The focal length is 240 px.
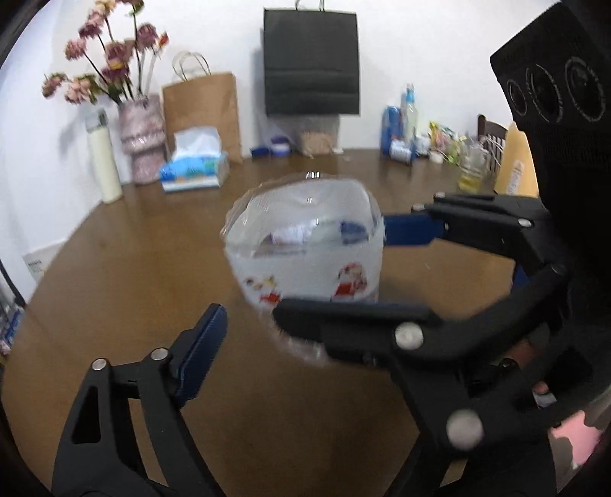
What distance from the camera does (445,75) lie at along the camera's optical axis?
65.5 centimetres

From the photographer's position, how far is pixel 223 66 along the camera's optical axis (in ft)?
1.627

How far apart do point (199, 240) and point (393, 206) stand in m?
0.303

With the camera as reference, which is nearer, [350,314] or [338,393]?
[350,314]

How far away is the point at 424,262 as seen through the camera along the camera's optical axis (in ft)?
0.824

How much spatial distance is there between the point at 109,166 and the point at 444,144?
109.2 cm

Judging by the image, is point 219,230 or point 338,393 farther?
point 219,230

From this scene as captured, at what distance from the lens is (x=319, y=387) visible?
0.457 feet

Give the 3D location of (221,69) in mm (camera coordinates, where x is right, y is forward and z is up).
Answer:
(-231, 500, 488)

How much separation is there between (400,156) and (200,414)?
2.292ft

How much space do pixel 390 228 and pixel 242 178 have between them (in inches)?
16.91

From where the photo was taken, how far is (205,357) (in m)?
0.075

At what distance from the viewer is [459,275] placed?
228 millimetres

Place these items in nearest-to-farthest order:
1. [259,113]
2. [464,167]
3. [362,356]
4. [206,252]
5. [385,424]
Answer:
[362,356], [385,424], [206,252], [464,167], [259,113]

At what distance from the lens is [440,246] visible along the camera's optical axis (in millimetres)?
277

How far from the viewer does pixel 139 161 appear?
1.571 ft

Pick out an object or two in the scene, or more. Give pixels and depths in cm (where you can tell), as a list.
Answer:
- cup [306, 255]
- black bag [311, 60]: 46.0 cm

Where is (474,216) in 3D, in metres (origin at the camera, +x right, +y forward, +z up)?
(0.084, 0.093, 0.013)
